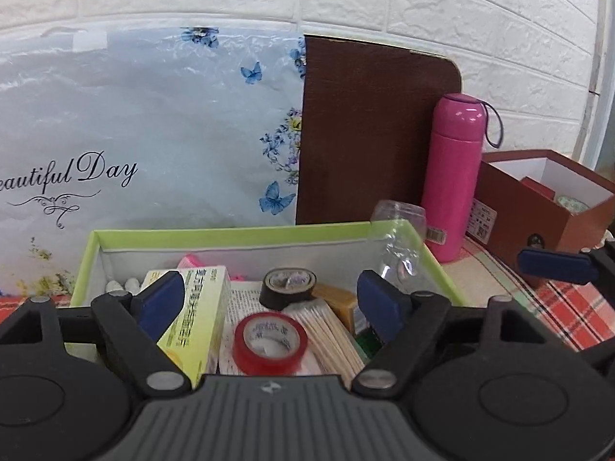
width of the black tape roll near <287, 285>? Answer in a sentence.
I'd say 3.8 centimetres.
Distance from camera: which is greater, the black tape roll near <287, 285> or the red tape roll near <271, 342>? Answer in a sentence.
The black tape roll is deeper.
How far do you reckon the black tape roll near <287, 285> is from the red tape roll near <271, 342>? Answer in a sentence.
It's about 6.0 centimetres.
